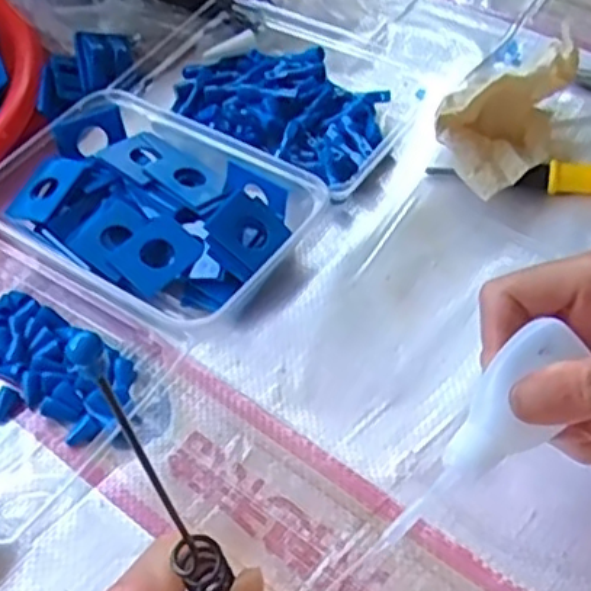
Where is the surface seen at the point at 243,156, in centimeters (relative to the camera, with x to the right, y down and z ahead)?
(-2.8, -7.5, 44.3)

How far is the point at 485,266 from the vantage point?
0.428 metres

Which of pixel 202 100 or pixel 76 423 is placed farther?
pixel 202 100

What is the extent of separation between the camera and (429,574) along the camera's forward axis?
0.326 metres

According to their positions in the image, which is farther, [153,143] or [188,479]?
[153,143]

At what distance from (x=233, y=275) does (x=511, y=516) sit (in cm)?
17.5

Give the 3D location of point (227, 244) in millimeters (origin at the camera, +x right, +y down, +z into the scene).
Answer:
(-34, -25, 412)

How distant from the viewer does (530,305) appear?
0.982ft

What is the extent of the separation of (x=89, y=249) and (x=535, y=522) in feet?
0.818

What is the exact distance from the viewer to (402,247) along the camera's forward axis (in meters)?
0.437

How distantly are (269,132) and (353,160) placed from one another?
59 mm

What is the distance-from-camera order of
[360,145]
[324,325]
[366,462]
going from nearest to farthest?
[366,462] < [324,325] < [360,145]

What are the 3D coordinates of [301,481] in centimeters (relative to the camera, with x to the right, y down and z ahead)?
(0.3, 8.1, 35.5)

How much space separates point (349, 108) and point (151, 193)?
5.36 inches

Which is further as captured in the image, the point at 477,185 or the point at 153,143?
the point at 153,143

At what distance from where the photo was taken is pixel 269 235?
1.396 ft

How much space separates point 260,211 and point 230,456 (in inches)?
5.15

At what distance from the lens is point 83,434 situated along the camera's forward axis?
0.381 m

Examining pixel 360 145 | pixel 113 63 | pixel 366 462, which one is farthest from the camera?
pixel 113 63

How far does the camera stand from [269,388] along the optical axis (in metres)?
0.387

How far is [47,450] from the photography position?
379 mm

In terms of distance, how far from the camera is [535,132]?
1.586ft

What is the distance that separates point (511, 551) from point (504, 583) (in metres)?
0.015
